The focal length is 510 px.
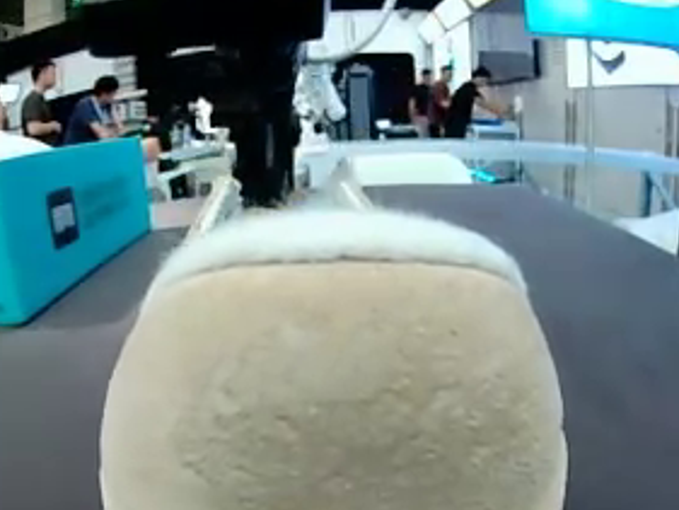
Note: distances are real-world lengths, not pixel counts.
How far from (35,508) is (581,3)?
1.726m

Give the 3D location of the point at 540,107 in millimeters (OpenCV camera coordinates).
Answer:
(2113, -1658, 5068)

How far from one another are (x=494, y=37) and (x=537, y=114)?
55.21 inches

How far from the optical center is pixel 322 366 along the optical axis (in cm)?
5.3

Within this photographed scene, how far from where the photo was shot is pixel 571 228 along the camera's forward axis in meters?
0.602

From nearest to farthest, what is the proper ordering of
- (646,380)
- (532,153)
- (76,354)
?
1. (646,380)
2. (76,354)
3. (532,153)

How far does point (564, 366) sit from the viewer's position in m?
0.261

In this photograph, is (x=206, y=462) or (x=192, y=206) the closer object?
(x=206, y=462)

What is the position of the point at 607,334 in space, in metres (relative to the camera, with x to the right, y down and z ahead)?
(0.175, 0.046, 0.299)

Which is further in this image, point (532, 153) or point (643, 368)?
point (532, 153)

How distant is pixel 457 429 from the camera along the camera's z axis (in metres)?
0.053

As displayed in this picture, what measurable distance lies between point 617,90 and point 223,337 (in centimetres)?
462.4

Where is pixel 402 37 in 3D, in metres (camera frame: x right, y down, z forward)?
(0.862, -3.130, 6.795)

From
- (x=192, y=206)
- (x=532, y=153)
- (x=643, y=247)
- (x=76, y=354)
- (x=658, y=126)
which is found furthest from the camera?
(x=658, y=126)

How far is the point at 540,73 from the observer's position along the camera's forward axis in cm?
498.5

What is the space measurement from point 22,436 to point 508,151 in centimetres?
212.2

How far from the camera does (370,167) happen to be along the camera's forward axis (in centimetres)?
152.4

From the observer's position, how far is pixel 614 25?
1306 mm

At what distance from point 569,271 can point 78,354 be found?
1.328ft

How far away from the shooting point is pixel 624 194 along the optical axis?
3.270 m

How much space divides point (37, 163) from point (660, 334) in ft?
1.706

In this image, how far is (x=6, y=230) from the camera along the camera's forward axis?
35.2 cm

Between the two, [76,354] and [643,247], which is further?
[643,247]
